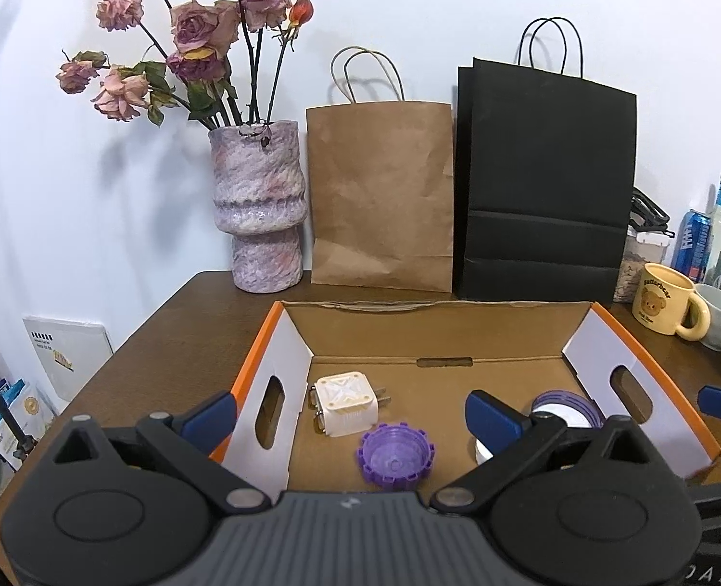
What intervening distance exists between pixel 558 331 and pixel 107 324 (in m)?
0.918

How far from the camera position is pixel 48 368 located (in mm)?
823

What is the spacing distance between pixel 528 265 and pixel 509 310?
0.158m

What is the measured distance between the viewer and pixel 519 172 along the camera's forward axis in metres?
0.409

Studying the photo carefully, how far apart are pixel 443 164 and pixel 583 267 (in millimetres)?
249

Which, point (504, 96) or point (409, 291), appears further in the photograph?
point (409, 291)

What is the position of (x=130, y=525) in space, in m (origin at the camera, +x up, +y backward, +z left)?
(-0.039, -0.041, 0.039)

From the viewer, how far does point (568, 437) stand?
8.2 centimetres

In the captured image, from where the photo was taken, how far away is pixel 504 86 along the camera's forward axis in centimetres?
37.0

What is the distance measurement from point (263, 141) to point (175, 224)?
0.303 m

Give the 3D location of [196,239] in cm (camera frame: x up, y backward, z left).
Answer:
(10.0, -60.9, 30.2)

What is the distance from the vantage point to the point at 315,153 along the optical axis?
0.494 m

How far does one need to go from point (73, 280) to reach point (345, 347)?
0.766 meters

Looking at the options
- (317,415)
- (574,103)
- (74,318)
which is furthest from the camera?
(74,318)

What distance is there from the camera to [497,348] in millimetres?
353

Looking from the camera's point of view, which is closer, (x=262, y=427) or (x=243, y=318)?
(x=262, y=427)

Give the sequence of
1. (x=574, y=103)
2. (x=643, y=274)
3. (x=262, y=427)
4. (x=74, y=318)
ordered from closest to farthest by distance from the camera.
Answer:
(x=262, y=427)
(x=574, y=103)
(x=643, y=274)
(x=74, y=318)

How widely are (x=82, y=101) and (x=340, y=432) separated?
78.4 cm

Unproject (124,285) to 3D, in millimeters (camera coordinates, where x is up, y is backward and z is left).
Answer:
(22, -667, 517)

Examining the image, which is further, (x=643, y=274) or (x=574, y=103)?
(x=643, y=274)

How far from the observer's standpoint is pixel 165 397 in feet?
1.009

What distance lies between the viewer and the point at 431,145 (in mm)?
454

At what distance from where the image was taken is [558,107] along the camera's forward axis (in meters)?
0.367
